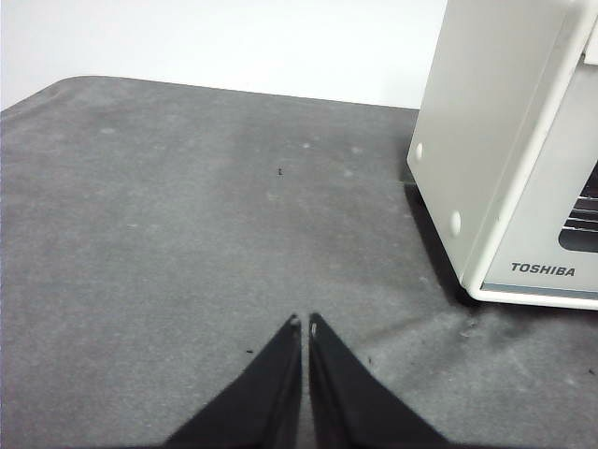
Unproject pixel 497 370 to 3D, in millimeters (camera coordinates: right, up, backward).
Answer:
(118, -90, -264)

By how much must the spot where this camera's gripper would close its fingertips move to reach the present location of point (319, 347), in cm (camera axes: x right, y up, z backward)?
(0.2, 0.1, 2.5)

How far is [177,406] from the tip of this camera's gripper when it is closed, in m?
0.137

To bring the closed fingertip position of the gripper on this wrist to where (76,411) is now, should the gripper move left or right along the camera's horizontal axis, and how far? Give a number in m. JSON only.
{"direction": "left", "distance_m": 0.117}

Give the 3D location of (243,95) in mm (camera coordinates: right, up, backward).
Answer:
(-98, 202, -663)

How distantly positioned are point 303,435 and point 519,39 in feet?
0.789

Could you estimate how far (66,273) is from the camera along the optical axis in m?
0.296

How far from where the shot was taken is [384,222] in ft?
1.295

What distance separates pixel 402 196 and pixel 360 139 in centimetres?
15.0

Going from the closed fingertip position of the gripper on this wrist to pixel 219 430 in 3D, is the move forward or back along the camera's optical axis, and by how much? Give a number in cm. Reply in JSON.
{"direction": "back", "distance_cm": 5.4}

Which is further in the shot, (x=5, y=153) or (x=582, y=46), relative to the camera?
(x=5, y=153)

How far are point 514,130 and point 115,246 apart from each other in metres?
0.283

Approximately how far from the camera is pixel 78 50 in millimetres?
646

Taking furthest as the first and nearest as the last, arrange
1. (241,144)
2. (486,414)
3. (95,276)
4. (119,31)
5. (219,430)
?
(119,31)
(241,144)
(95,276)
(486,414)
(219,430)

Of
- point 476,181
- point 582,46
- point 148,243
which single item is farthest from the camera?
point 148,243

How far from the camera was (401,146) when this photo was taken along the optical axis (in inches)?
21.88

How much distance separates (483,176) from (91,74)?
2.077ft

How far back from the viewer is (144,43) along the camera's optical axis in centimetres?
63.9

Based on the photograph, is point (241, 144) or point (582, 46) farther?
point (241, 144)

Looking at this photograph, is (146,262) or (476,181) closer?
(476,181)

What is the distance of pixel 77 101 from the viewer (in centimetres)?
57.3

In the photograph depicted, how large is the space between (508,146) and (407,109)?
1.566 feet

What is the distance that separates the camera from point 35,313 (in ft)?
0.865

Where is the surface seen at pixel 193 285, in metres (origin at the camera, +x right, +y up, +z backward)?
(-0.079, -0.043, -0.299)

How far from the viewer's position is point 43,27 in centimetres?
62.8

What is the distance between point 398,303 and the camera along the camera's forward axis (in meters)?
0.305

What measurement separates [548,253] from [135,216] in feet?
1.020
